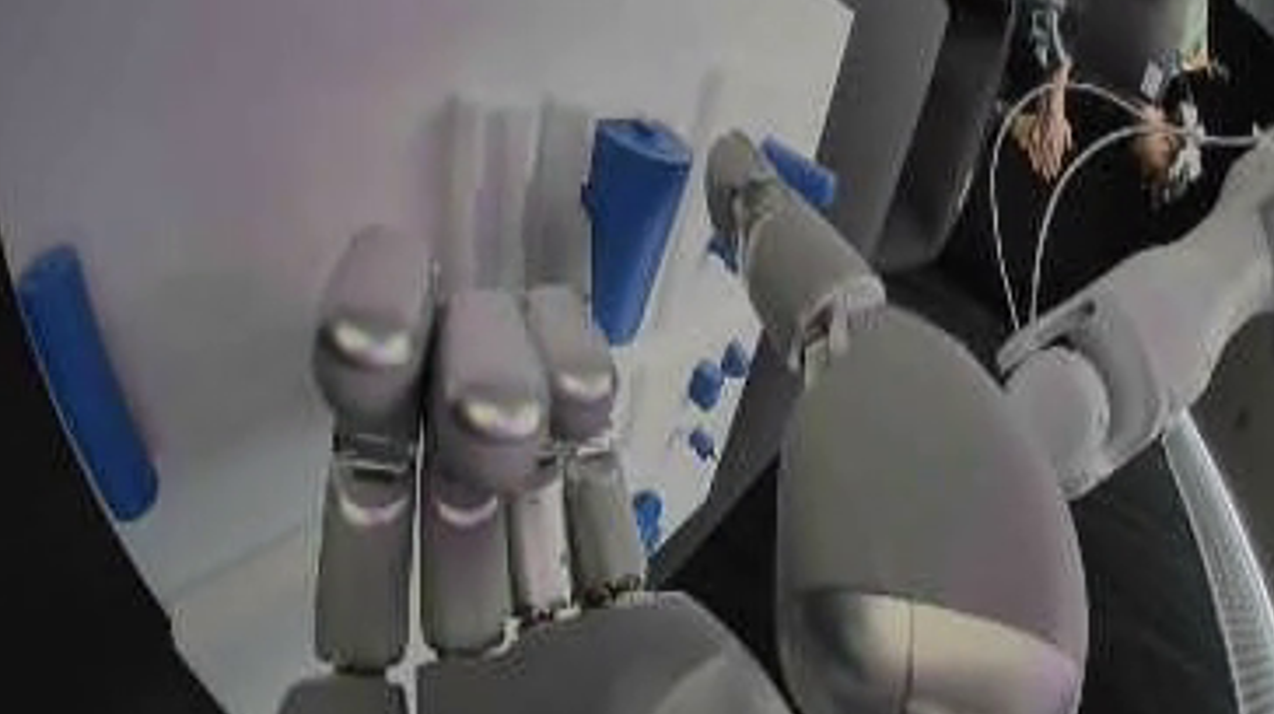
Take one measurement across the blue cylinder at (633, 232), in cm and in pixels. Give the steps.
Physical span ≈ 2.5 cm
Edges: (592, 225), (668, 239)
Span in pixels = sqrt((668 - 592)^2 + (239 - 225)^2) = 77 px
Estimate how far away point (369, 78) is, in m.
0.096
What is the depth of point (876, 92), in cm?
39.0
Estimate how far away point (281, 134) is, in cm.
8.4
